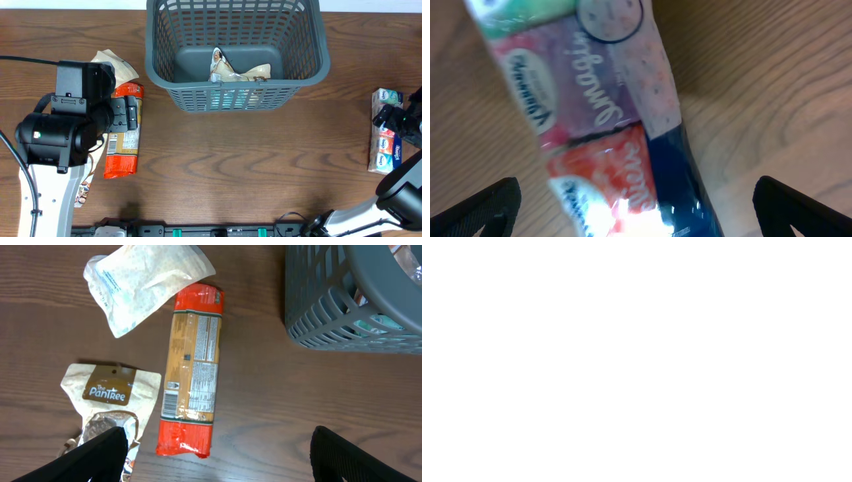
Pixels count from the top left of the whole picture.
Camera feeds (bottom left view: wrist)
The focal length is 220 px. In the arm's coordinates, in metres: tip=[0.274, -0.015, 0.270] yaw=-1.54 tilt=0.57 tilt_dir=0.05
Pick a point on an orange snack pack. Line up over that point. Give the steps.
Orange snack pack: at (191, 370)
Where the gripper would land: (212, 401)
Error right in the picture ≈ -0.035 m
Error up in the picture ≈ 0.050 m
Picture right, in the arm's axes = (cos(yaw), sin(yaw)) = (cos(-1.54), sin(-1.54)) = (0.031, -1.000)
Picture up, in the arm's axes = (-sin(yaw), cos(yaw)) = (1.000, 0.031)
Move = error right · picture right + error up · picture up = -0.035 · (0.031, -1.000) + 0.050 · (1.000, 0.031) = (0.049, 0.037) m
Target = tip + move = (0.274, -0.015) + (0.049, 0.037) = (0.323, 0.022) m
Distance to move = √(0.049² + 0.037²) = 0.061 m
Lined up to begin with (within 0.02 m)? 0.061 ≥ 0.02, so no
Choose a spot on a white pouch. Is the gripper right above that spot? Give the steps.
White pouch: at (142, 287)
Where the gripper would land: (212, 401)
Error right in the picture ≈ -0.122 m
Error up in the picture ≈ 0.191 m
Picture right, in the arm's axes = (cos(yaw), sin(yaw)) = (cos(-1.54), sin(-1.54)) = (0.031, -1.000)
Picture up, in the arm's axes = (-sin(yaw), cos(yaw)) = (1.000, 0.031)
Move = error right · picture right + error up · picture up = -0.122 · (0.031, -1.000) + 0.191 · (1.000, 0.031) = (0.187, 0.128) m
Target = tip + move = (0.274, -0.015) + (0.187, 0.128) = (0.461, 0.113) m
Distance to move = √(0.187² + 0.128²) = 0.227 m
Lined up (within 0.02 m)? 0.227 ≥ 0.02, so no
